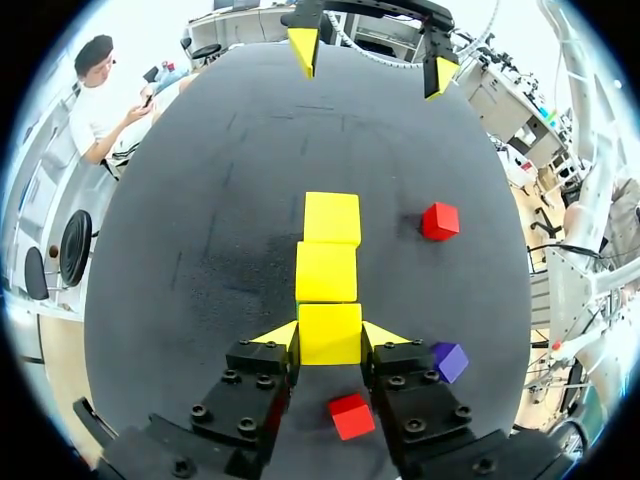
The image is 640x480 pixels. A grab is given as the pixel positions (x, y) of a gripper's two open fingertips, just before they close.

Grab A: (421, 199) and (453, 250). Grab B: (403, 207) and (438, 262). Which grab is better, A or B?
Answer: A

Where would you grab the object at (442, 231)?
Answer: [[435, 200], [437, 253]]

